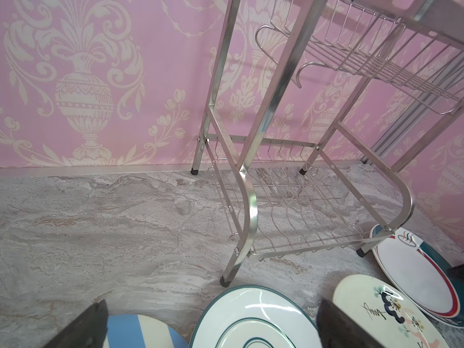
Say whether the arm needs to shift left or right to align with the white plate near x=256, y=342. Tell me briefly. My answer: right.
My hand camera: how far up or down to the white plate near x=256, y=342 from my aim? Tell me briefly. Jog 20.4 centimetres down.
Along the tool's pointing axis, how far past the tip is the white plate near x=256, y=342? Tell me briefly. Close to 10.4 centimetres.
